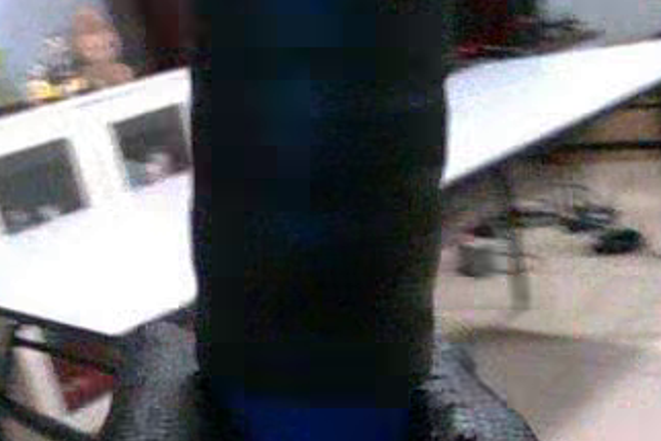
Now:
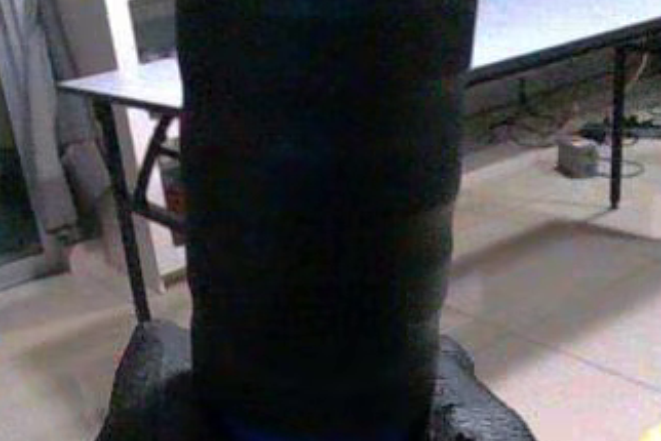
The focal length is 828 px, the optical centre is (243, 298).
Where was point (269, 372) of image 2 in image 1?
on the gripper
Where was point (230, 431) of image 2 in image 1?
on the gripper
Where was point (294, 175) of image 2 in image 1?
on the gripper
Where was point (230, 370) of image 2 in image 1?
on the gripper
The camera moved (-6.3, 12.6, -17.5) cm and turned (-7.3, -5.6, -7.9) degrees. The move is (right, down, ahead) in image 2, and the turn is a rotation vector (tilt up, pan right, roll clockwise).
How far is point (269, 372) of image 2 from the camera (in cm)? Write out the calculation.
Match in image 1: it moves with the camera, so can't triangulate
Depth ≈ 6.9 cm
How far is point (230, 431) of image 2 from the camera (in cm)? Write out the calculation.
Match in image 1: it moves with the camera, so can't triangulate
Depth ≈ 7.5 cm
